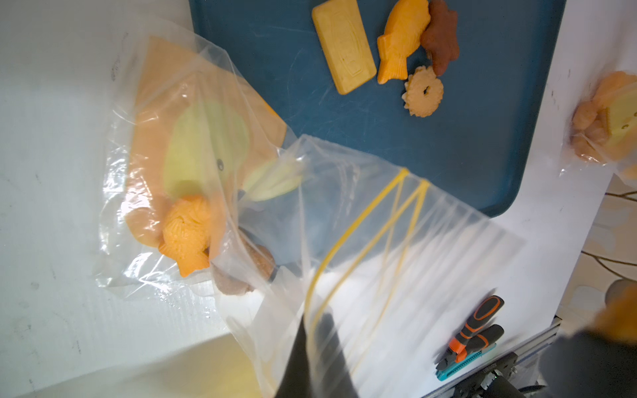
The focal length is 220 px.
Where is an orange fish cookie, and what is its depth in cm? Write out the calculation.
Pixel: (186, 234)
Edges: (182, 276), (187, 195)
Span in pixels = sqrt((187 - 182)**2 + (276 - 195)**2) = 81 px
Real span ~ 5.8 cm
Distance = focal length * real span / span in pixels = 220 * 5.8 / 81 = 15.8 cm
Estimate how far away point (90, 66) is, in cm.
12.5
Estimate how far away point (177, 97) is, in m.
0.138
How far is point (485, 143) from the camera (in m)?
0.266
